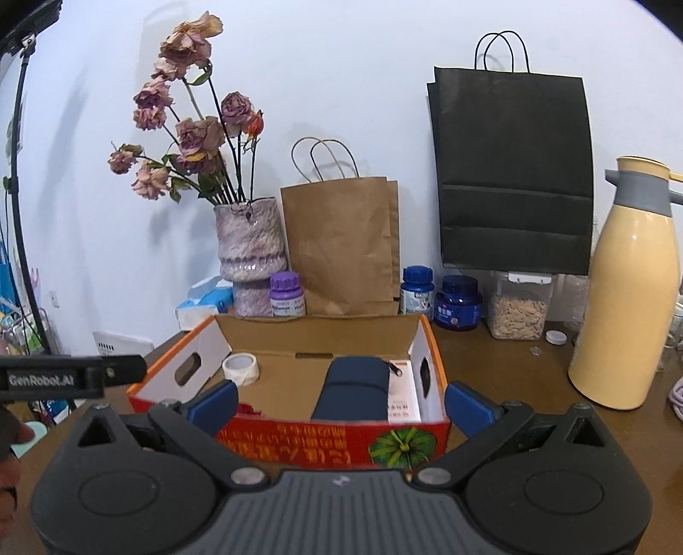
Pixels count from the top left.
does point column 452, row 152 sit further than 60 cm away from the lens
No.
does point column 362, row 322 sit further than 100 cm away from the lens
No.
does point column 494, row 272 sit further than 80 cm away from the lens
No.
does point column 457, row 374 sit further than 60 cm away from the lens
No.
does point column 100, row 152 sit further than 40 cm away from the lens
Yes.
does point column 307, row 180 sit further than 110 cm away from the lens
No.
